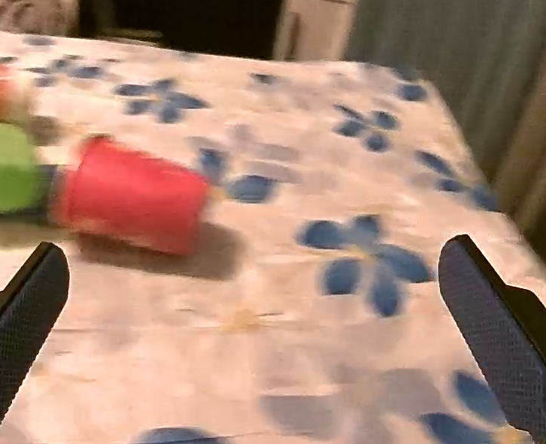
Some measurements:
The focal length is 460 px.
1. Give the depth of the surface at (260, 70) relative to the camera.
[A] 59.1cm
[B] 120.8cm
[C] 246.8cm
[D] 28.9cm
[A]
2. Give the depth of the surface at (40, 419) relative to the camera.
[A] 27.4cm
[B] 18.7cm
[B]
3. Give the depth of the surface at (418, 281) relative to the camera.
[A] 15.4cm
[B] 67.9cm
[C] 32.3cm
[C]
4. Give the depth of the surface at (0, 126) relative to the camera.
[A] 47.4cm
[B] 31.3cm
[B]
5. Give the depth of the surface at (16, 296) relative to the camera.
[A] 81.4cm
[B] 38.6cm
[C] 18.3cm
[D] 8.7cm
[D]
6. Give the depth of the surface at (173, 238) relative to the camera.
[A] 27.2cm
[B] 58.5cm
[A]
